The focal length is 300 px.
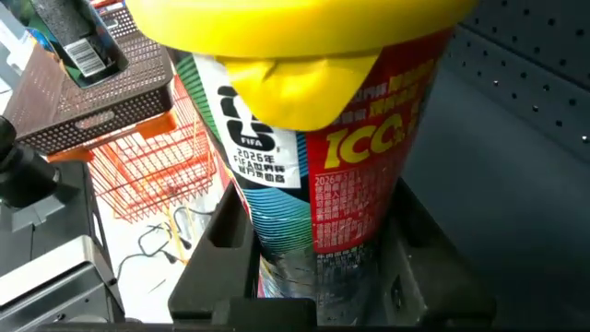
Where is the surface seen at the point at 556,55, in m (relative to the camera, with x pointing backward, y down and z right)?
(-0.265, -0.095, 0.228)

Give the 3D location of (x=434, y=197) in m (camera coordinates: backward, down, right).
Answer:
(-0.277, 0.031, 0.127)

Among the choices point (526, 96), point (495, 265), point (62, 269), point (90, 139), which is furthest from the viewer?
point (90, 139)

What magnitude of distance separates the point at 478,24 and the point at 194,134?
0.665 metres

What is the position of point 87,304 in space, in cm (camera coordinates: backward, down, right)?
(-41.4, 19.5, -28.8)

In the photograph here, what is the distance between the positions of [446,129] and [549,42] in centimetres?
11.0

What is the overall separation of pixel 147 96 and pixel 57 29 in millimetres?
275

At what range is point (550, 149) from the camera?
29.1 centimetres

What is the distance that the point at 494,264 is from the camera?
0.237m

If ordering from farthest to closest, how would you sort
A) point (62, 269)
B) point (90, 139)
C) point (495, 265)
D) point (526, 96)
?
point (90, 139), point (62, 269), point (526, 96), point (495, 265)

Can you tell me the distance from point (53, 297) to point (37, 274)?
0.126ft

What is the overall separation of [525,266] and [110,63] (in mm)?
478

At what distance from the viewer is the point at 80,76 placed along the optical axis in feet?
1.202

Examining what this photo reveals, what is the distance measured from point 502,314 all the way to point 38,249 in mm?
577

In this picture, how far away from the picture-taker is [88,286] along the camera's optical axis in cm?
42.4

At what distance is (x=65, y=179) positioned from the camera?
53.4 cm

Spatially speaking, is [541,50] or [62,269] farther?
[62,269]

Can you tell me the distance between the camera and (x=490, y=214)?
0.853ft

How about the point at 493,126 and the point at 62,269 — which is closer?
the point at 493,126

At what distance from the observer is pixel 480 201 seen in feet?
0.880

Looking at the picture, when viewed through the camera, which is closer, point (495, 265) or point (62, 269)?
point (495, 265)

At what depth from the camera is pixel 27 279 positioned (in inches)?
15.92

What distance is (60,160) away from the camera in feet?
1.857
